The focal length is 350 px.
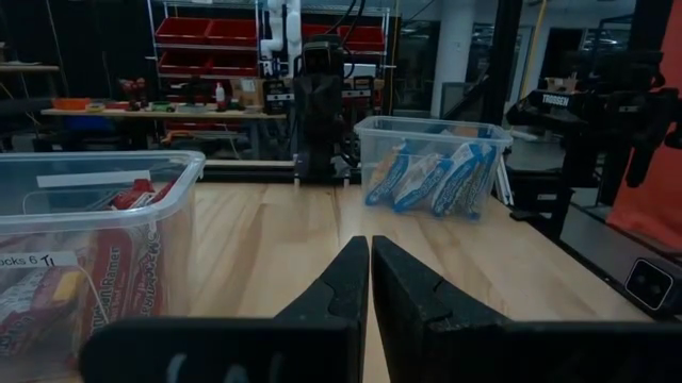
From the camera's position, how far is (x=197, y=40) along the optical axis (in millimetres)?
3723

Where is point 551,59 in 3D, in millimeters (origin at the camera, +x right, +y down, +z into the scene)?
(2878, -1881, 4728)

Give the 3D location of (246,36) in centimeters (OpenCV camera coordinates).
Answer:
(-107.2, -175.5, 380.5)

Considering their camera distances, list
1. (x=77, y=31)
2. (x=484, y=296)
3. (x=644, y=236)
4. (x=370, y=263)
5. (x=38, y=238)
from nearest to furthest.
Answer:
(x=370, y=263) < (x=38, y=238) < (x=484, y=296) < (x=644, y=236) < (x=77, y=31)

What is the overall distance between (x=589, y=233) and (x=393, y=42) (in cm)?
322.1

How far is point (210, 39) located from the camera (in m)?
3.732

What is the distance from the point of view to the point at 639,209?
266.2 cm

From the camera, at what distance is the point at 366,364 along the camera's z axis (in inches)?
11.95

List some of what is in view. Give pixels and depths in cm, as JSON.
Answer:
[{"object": "blue packets", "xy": [432, 178], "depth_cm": 60.2}]

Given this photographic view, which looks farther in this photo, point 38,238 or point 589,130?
point 589,130

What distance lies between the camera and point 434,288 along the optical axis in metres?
0.070

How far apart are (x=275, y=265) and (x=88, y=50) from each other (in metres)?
4.418

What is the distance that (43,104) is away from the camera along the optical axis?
312.7cm

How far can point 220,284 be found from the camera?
40.6 cm

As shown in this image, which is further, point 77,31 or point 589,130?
point 77,31

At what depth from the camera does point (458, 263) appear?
47.0 cm

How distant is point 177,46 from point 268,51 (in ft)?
6.166

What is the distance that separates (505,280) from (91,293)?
1.429 feet
